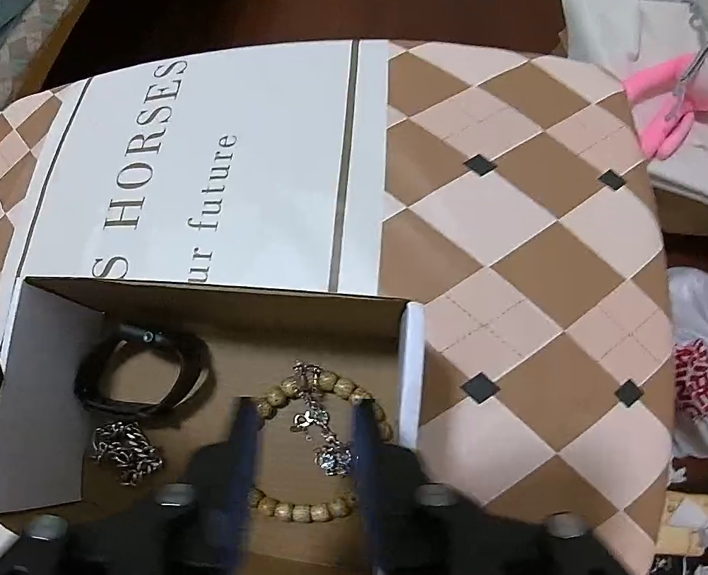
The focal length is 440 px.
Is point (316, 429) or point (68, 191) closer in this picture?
point (316, 429)

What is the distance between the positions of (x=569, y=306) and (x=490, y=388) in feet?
0.20

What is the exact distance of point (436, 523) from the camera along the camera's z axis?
7.0cm

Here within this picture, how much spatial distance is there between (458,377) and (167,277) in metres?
0.16

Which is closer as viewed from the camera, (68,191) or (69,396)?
(69,396)

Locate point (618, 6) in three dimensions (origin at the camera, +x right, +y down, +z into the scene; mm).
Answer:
(489, -497, 549)

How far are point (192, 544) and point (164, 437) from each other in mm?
154

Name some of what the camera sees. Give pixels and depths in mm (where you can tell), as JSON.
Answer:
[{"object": "checkered cloth", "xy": [519, 215], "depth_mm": 219}, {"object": "white lettered runner", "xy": [251, 159], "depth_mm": 243}, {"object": "open cardboard box", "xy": [410, 357], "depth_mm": 133}, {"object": "black band", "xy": [140, 372]}, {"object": "silver pendant chain", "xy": [335, 460]}]

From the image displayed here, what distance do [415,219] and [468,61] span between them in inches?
4.88

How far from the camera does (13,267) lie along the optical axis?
0.24 m

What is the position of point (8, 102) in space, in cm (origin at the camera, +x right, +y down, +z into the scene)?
(-41.7, -23.8, 37.4)

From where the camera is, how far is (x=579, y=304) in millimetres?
202

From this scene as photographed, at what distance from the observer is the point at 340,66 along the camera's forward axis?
0.850 ft

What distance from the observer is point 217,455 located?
0.09 m

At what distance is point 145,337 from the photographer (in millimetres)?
181

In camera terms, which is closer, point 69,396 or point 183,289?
point 183,289

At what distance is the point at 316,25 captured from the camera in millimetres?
865

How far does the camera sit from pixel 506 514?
0.18m
